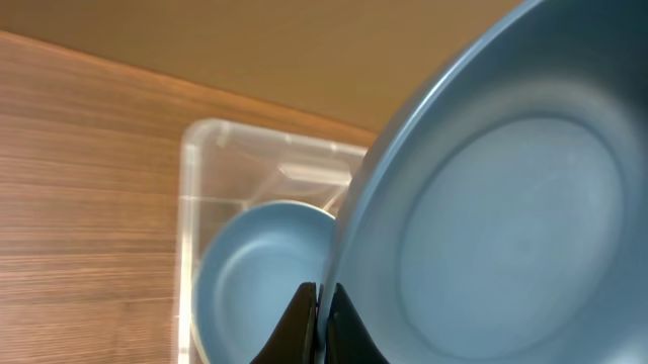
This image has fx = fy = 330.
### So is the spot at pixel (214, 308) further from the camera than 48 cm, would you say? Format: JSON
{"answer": false}

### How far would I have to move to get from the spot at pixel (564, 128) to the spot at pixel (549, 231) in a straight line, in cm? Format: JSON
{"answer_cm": 4.5}

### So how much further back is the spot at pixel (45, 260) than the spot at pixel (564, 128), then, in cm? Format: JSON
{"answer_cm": 15.4}

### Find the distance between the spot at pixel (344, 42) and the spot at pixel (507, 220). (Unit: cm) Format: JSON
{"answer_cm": 33.1}

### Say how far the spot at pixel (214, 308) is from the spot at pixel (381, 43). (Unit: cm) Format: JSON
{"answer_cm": 35.3}

